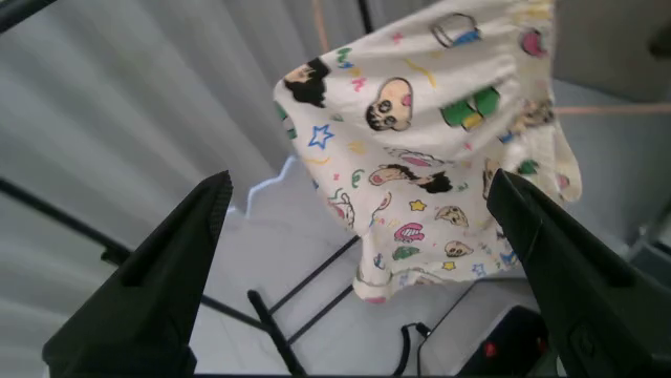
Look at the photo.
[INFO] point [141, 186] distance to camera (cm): 128.0
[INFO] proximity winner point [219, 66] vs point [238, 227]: point [219, 66]
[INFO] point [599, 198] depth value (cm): 114.8
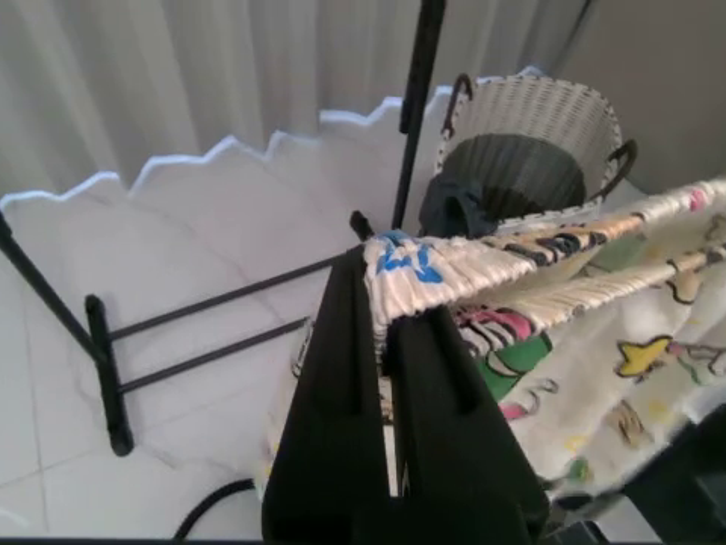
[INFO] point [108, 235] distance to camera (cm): 129.1
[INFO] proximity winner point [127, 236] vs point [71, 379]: point [71, 379]
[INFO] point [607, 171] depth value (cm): 89.1
